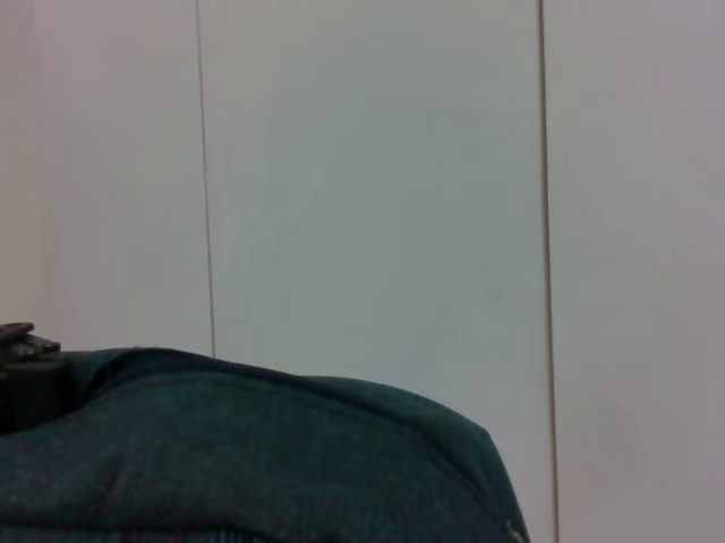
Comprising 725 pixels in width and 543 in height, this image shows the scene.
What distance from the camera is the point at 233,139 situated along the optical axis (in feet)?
2.159

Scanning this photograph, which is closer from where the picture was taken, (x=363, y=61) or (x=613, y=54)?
(x=613, y=54)

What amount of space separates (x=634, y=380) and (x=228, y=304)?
397 mm

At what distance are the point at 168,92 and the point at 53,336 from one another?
15.98 inches

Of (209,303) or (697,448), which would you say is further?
(209,303)

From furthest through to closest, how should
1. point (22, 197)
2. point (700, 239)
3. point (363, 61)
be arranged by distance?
point (22, 197) → point (363, 61) → point (700, 239)

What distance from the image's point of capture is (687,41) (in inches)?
15.49

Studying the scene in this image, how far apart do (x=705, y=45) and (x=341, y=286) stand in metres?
0.316

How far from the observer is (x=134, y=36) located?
2.506 feet

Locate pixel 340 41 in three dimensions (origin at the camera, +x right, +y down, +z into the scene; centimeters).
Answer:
(-2.4, -19.0, 56.1)

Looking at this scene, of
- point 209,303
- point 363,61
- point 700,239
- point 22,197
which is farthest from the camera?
point 22,197

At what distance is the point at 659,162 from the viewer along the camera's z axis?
1.338ft

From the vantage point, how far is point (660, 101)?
0.405 m

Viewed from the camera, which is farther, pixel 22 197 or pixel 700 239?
pixel 22 197

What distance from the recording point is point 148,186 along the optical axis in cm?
76.1

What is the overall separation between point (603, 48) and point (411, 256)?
19.6 centimetres

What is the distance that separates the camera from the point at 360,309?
22.26 inches

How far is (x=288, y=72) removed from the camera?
60.4cm

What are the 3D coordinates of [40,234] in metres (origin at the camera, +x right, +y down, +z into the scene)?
(-0.454, -0.055, 0.954)

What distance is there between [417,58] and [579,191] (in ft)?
0.536

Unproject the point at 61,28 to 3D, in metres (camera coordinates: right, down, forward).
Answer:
(-0.392, -0.313, 0.880)

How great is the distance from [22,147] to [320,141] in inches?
23.88

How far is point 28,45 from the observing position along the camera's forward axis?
37.53 inches
